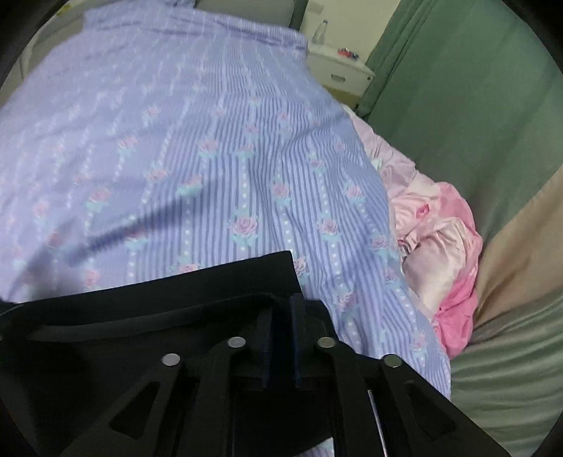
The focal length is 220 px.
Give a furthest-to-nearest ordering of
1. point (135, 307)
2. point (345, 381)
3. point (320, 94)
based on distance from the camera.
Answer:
point (320, 94)
point (135, 307)
point (345, 381)

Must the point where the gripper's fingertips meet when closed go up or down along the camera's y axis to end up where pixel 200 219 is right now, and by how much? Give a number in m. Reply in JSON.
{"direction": "up", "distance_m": 0.057}

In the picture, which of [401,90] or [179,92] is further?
[401,90]

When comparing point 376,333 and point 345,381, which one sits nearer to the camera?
point 345,381

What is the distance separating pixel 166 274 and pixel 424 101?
1169 mm

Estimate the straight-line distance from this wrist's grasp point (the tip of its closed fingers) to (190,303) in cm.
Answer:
7.8

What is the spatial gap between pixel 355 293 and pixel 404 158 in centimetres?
62.2

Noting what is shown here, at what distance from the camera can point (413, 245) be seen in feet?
1.867

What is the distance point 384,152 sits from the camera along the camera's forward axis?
59.5cm

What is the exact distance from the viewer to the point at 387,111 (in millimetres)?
980

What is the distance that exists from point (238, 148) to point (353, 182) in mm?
155

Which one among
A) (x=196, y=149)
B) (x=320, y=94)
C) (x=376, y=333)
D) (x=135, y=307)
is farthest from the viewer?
(x=320, y=94)

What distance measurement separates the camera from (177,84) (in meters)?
0.292

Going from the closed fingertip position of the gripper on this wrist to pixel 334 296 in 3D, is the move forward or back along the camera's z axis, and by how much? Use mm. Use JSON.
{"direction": "forward", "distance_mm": 61}

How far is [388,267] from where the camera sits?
0.679 feet

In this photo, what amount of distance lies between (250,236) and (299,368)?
0.463 ft

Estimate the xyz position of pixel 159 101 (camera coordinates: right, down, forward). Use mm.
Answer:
(-208, -235, 257)

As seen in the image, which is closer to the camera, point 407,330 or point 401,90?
point 407,330

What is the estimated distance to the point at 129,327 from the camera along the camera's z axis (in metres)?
0.127

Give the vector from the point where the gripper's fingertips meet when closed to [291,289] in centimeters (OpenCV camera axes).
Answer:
(0.5, 0.4, 5.1)

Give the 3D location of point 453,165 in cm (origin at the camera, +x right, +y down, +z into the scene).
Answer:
(69.5, -31.4, 63.8)

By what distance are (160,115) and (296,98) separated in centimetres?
25.5

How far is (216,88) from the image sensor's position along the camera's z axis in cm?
30.8

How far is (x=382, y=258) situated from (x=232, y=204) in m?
0.161

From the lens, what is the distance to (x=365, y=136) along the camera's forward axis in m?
0.609

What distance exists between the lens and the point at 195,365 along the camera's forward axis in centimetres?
7.0

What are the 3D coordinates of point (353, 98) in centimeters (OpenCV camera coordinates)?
(48.4, -100.3, 120.4)
